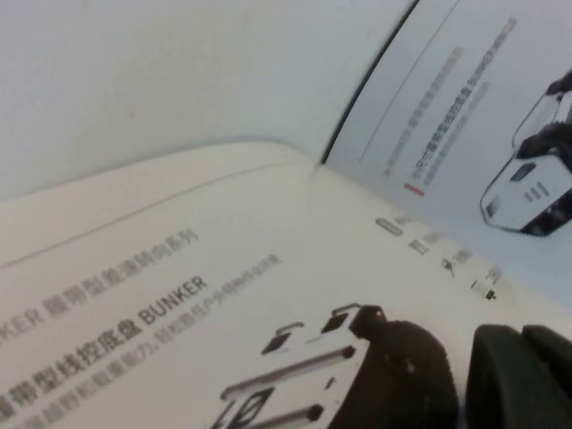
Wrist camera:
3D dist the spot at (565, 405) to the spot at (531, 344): 20 mm
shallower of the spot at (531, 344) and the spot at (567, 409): The spot at (567, 409)
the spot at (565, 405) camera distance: 82 mm
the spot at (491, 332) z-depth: 107 mm
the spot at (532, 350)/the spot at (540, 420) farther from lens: The spot at (532, 350)
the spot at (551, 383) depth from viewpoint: 88 mm
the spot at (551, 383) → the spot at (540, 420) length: 12 mm
